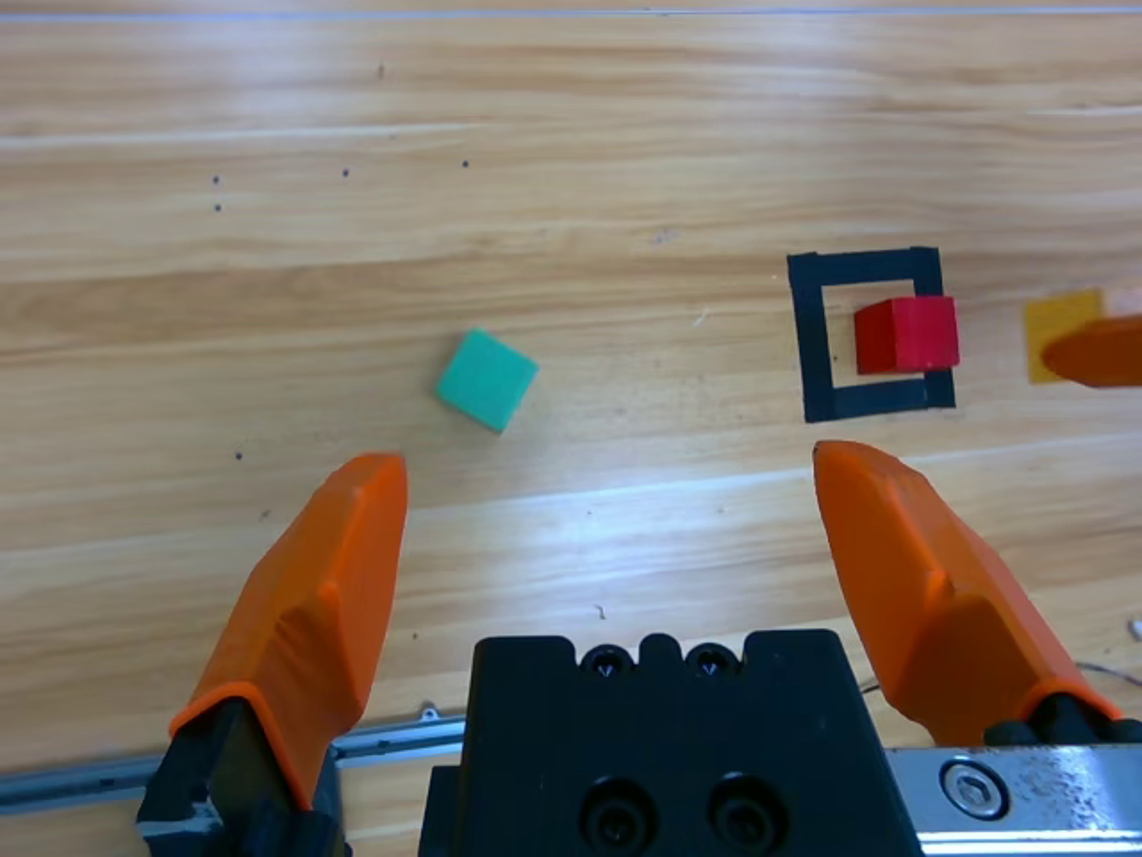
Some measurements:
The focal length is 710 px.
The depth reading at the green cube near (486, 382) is 35.7 cm.
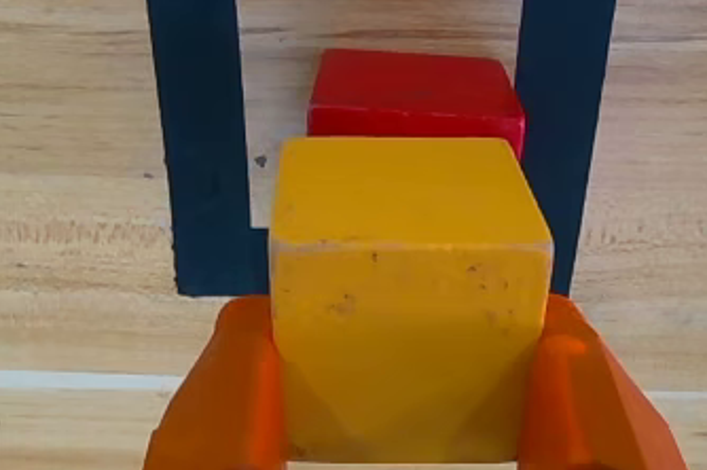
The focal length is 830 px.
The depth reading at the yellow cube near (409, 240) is 12.0 cm.
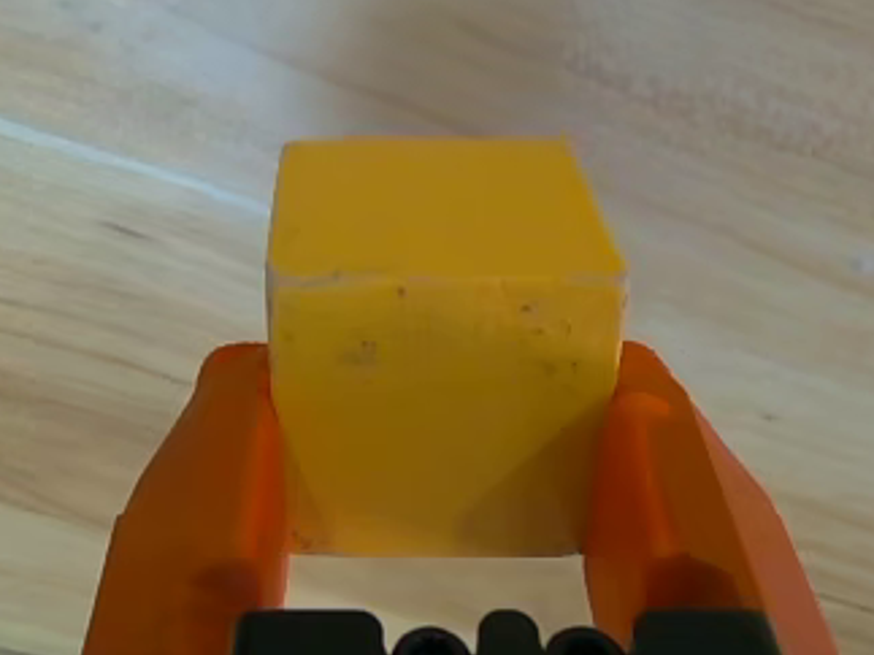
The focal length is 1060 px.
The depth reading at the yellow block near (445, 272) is 12.1 cm.
